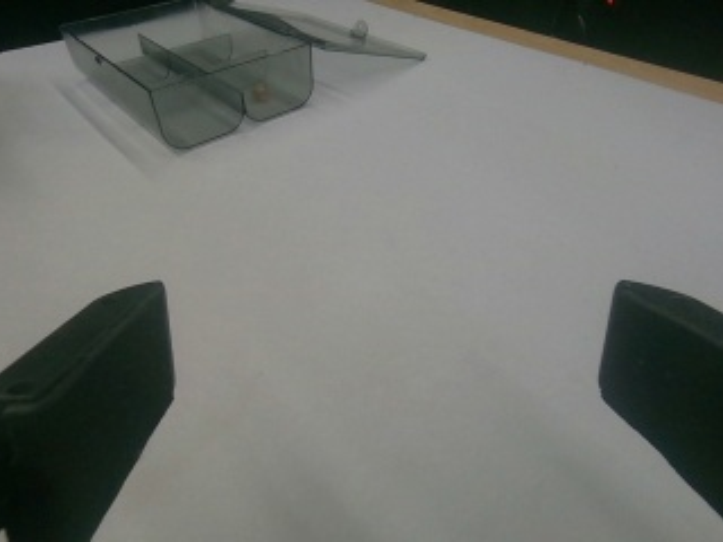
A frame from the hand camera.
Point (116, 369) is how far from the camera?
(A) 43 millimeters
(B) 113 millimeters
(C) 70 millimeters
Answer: (C) 70 millimeters
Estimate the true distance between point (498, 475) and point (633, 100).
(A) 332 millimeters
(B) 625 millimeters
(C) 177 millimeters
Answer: (A) 332 millimeters
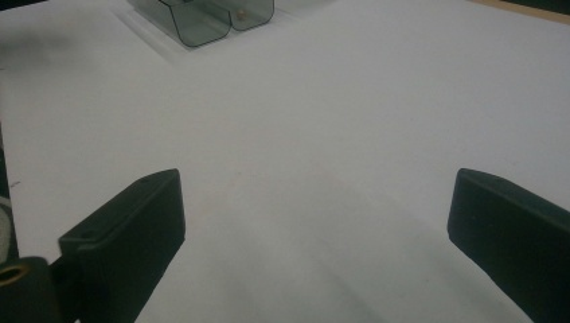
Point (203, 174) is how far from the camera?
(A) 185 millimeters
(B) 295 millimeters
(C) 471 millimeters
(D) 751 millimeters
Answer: (A) 185 millimeters
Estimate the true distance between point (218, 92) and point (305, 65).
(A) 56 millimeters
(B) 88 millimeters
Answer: (B) 88 millimeters
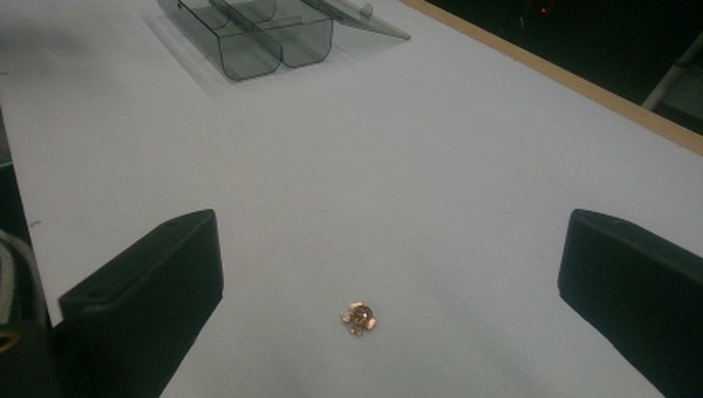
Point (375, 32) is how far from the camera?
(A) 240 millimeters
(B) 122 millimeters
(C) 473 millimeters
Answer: (C) 473 millimeters
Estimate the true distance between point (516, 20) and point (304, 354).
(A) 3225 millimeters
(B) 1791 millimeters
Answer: (B) 1791 millimeters
